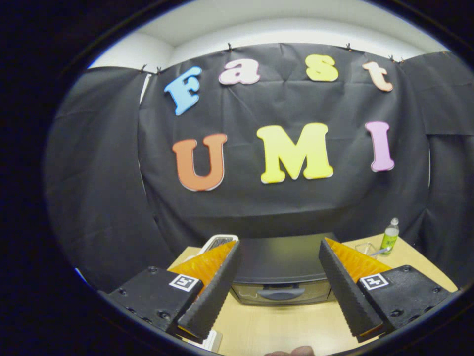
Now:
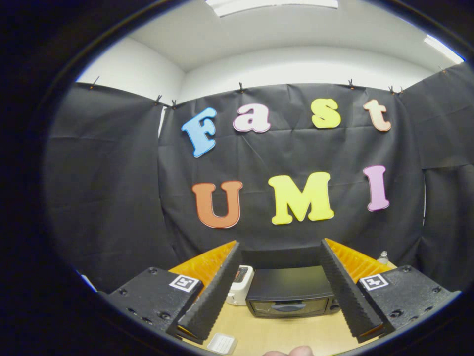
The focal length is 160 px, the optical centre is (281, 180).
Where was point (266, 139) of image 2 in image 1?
[255, 90]
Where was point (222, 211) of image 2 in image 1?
[205, 170]
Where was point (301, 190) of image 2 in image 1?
[295, 142]
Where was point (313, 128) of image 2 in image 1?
[308, 80]
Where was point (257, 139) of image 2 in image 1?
[244, 91]
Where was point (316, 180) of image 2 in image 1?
[312, 132]
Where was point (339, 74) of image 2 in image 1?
[336, 39]
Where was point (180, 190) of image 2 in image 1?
[160, 152]
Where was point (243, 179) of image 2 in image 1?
[228, 132]
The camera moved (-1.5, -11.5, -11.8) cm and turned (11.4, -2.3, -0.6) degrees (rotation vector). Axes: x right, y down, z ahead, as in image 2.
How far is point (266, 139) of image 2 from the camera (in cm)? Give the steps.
Match in image 1: (255, 90)
Lens distortion: too large to triangulate
Depth by eye ≈ 91.9 cm
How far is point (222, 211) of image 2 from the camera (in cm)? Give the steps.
Match in image 1: (205, 170)
Lens distortion: too large to triangulate
Depth by eye ≈ 84.4 cm
